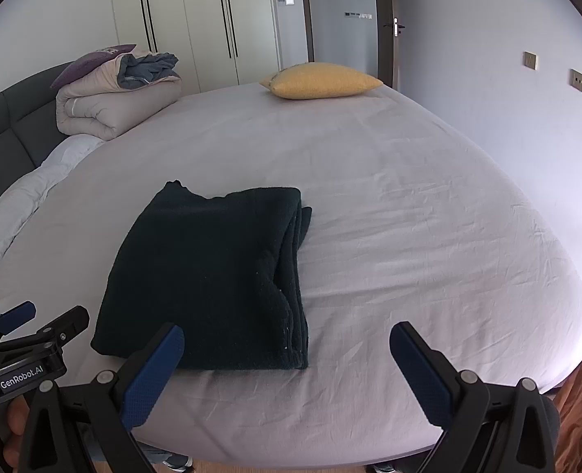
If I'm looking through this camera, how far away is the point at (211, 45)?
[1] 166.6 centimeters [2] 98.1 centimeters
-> 1
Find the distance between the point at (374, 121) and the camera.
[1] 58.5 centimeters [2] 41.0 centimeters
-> 1
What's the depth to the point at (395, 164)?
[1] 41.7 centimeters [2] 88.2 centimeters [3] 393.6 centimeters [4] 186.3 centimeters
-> 1
